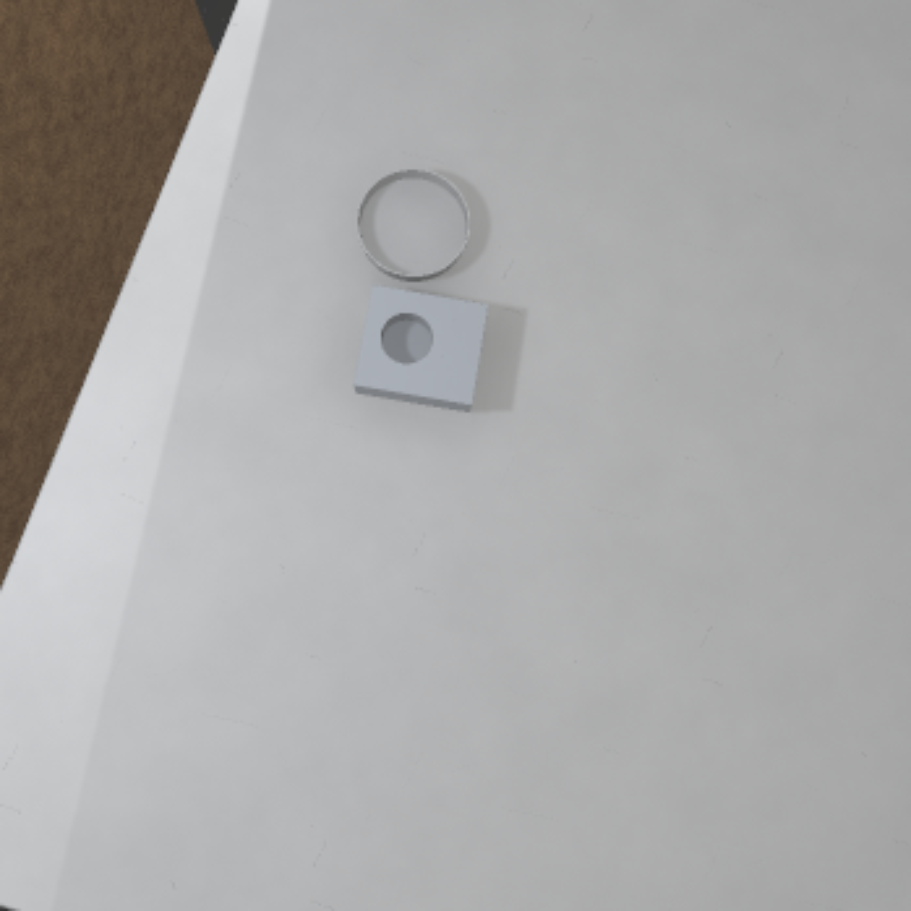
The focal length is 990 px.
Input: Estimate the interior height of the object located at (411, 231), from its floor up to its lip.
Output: ~1.4 cm
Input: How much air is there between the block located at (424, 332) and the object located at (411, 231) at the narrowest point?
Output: ~1.5 cm
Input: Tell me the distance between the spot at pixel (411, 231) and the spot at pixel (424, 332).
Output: ~8.5 cm
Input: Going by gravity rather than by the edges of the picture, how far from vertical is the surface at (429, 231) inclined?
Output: ~90°
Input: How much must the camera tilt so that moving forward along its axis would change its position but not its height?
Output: ~82°
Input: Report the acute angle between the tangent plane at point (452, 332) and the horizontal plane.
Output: ~0°
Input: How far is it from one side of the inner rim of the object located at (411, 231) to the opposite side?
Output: ~8.5 cm
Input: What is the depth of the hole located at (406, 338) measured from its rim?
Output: ~2.1 cm
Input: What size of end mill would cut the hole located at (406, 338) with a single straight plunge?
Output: ~3.9 cm
